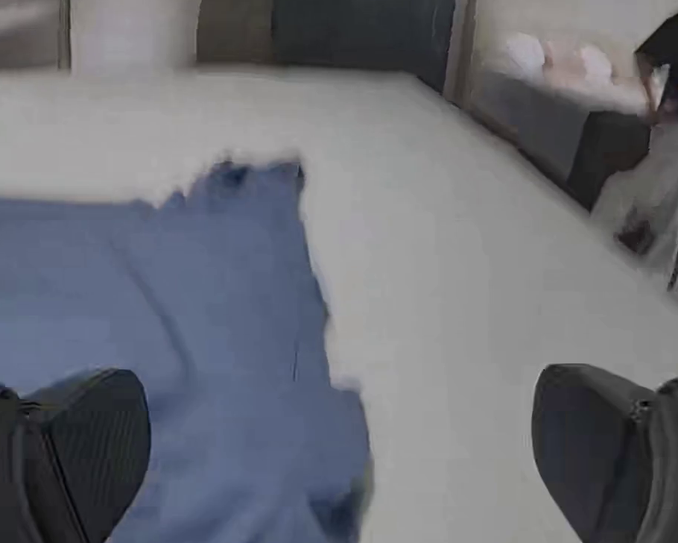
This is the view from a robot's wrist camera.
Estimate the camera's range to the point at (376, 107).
about 1.019 metres
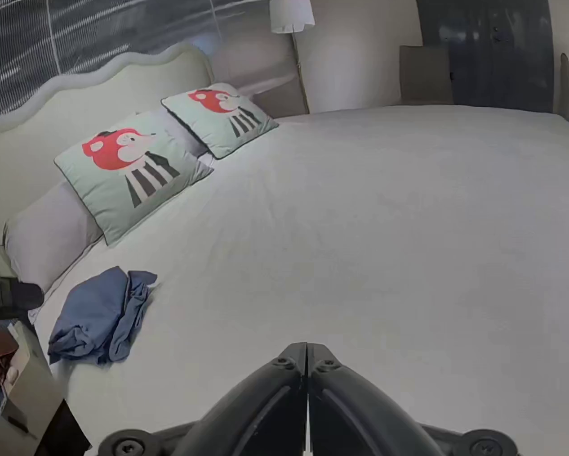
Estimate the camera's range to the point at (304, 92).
about 2.614 metres
